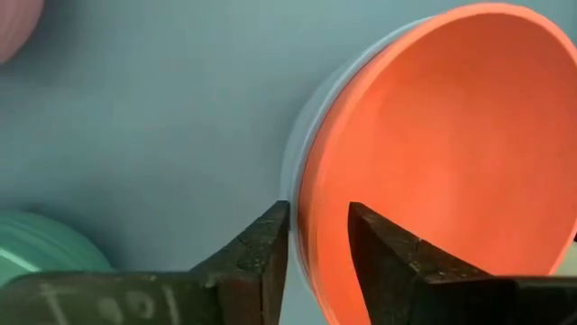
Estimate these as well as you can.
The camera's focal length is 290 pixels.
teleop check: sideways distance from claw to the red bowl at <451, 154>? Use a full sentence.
The side-to-side move that centers the gripper on the red bowl at <451, 154> is 9.1 cm right.
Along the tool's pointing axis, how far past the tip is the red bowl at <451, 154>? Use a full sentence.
The axial distance from the jaws to the red bowl at <451, 154> is 7.9 cm.
